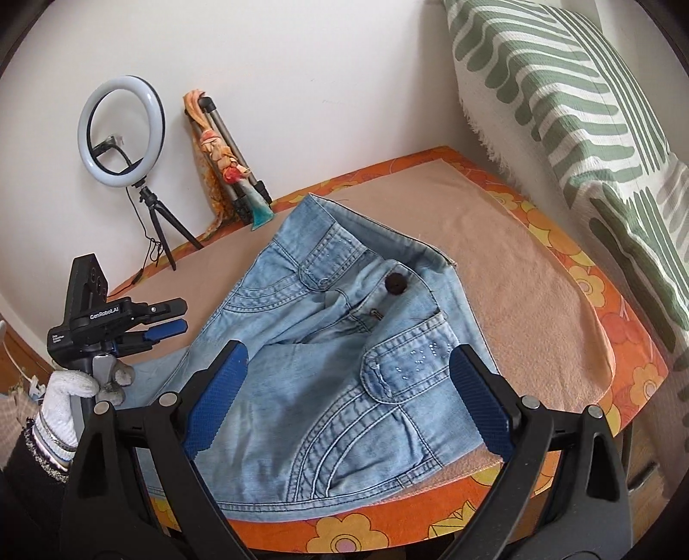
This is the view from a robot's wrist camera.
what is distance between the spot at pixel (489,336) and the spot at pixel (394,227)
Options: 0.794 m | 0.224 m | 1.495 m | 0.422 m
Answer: 0.224 m
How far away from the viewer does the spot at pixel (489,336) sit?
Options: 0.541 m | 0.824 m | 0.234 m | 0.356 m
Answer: 0.234 m
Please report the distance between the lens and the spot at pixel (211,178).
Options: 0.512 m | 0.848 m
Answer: 0.512 m
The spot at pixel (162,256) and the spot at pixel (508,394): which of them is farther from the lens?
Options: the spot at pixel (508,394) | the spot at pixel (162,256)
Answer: the spot at pixel (162,256)
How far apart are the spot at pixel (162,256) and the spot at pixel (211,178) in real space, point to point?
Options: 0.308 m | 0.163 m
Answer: 0.308 m
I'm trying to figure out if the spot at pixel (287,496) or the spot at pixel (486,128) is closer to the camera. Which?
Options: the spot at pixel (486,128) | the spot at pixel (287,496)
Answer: the spot at pixel (287,496)
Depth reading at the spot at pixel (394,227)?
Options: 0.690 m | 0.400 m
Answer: 0.400 m
